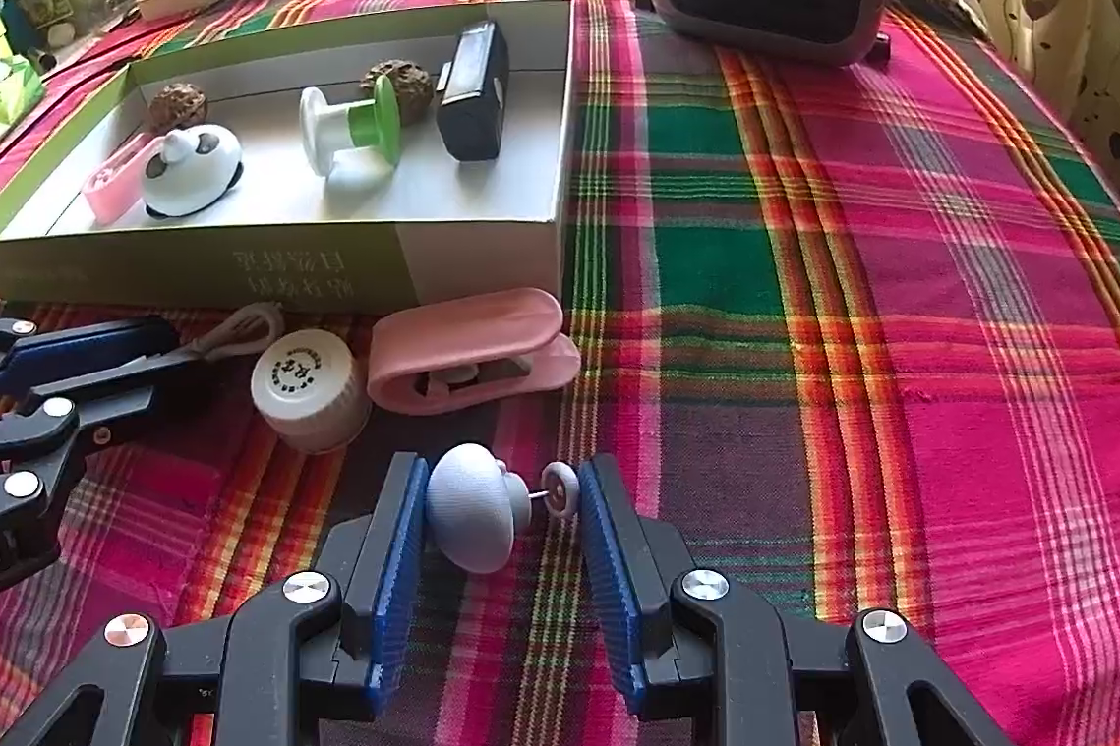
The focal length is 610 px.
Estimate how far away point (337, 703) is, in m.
0.07
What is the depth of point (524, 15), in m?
0.23
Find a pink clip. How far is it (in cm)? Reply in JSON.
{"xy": [439, 358], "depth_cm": 13.2}
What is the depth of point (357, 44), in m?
0.25
